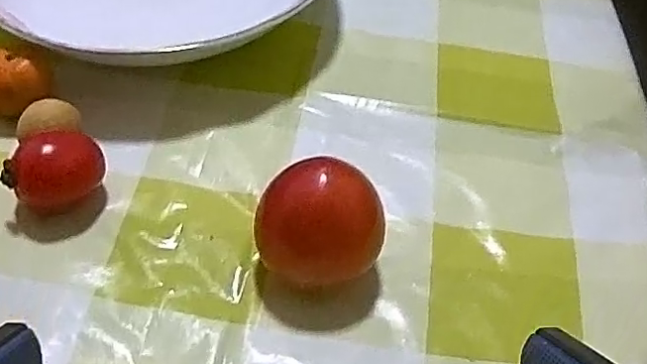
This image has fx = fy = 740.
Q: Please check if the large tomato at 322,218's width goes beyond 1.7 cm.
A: yep
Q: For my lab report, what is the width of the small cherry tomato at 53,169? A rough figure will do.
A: about 3 cm
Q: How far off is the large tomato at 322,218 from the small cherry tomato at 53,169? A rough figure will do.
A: about 10 cm
